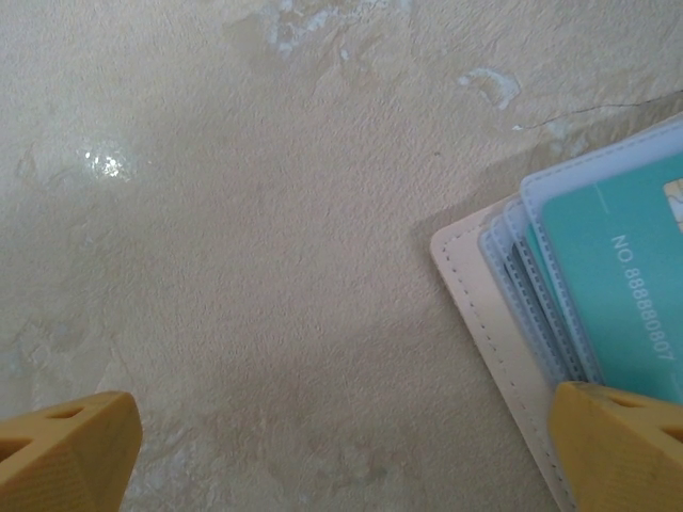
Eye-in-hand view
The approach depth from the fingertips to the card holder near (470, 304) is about two centimetres.
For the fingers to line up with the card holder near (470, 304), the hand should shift three centimetres right.
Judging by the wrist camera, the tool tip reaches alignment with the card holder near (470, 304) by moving up.
